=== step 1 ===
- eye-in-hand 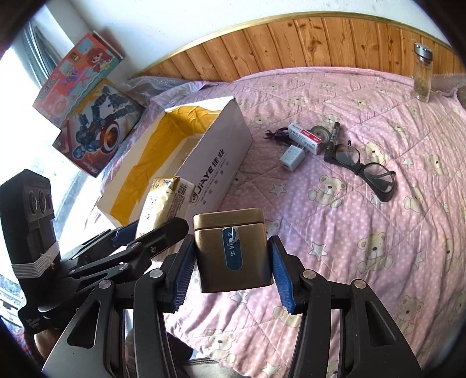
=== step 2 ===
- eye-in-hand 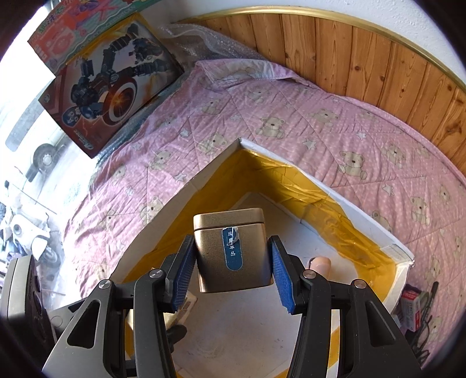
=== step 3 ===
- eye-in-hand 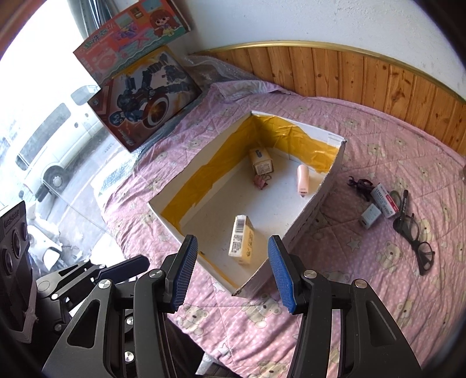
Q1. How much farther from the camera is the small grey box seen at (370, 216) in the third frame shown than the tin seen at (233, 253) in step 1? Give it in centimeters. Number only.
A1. 15.8

